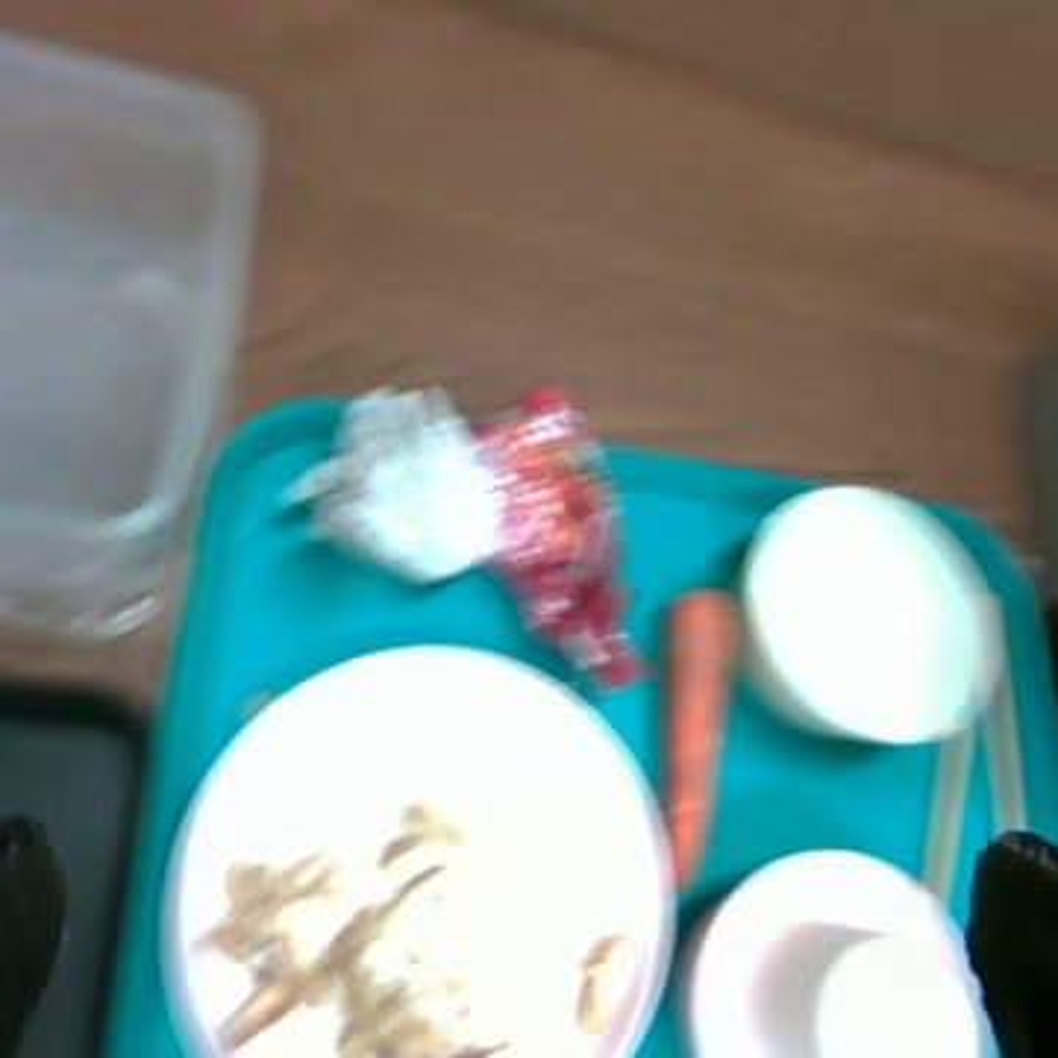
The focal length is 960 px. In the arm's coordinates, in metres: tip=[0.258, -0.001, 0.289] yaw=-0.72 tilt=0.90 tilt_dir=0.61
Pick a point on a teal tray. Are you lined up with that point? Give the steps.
Teal tray: at (292, 606)
Spot straight below the gripper: (292, 920)
Gap right in the picture ≈ -0.012 m
Gap up in the picture ≈ 0.123 m
Picture right, in the arm's axes = (cos(yaw), sin(yaw)) = (cos(-0.72), sin(-0.72)) = (0.752, -0.659)
Picture up, in the arm's axes = (-sin(yaw), cos(yaw)) = (0.659, 0.752)
Move = gap right * picture right + gap up * picture up = -0.012 * (0.752, -0.659) + 0.123 * (0.659, 0.752) = (0.072, 0.100) m
New position = tip + move = (0.258, -0.001) + (0.072, 0.100) = (0.330, 0.099) m
Length of the move = sqrt(0.072^2 + 0.100^2) = 0.123 m
Lined up (within 0.02 m)? 0.123 >= 0.02, so no
